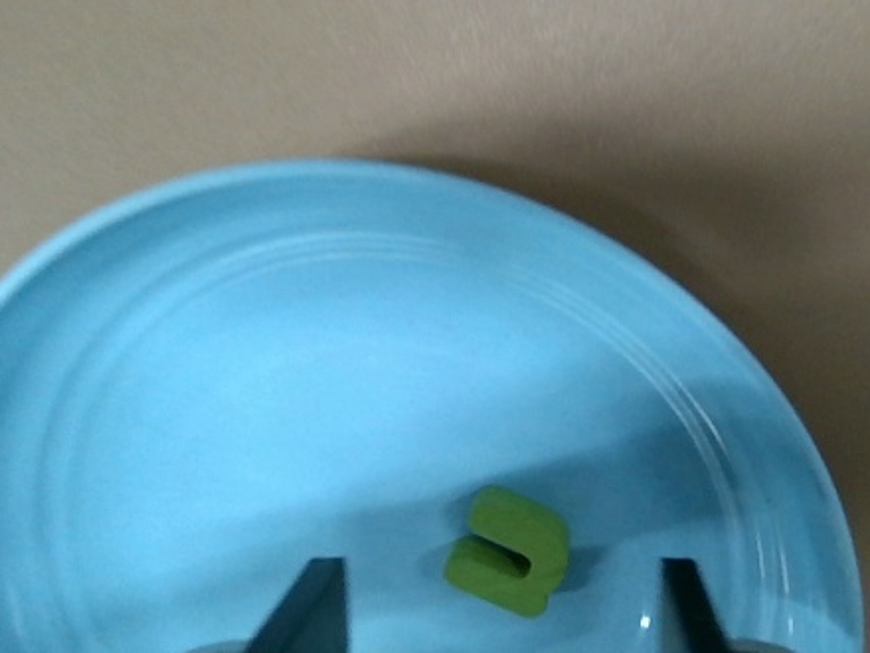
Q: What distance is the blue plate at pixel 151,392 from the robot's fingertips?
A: 3.4 in
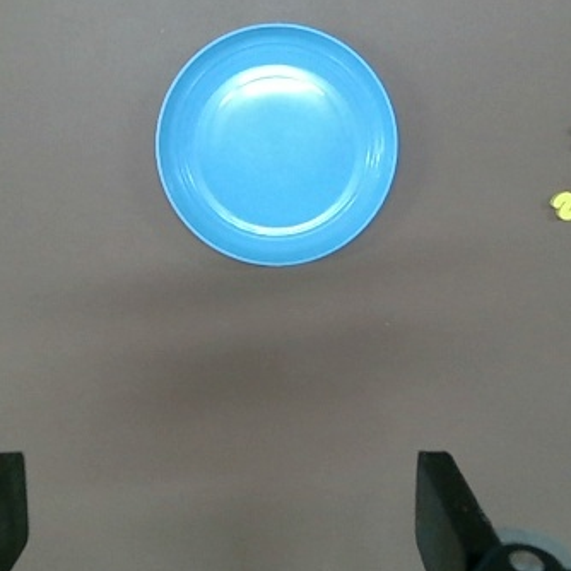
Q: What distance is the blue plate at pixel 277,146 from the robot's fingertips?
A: 16.3 in
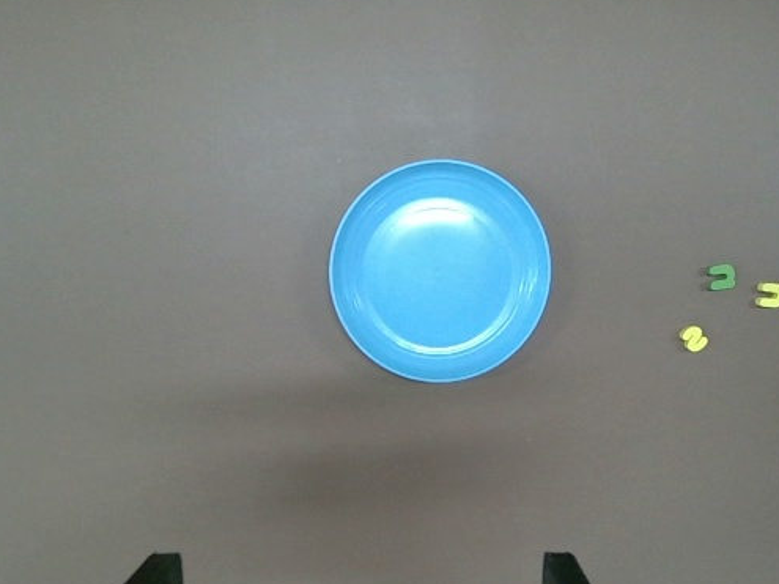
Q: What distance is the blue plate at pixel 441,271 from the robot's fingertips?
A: 16.4 in
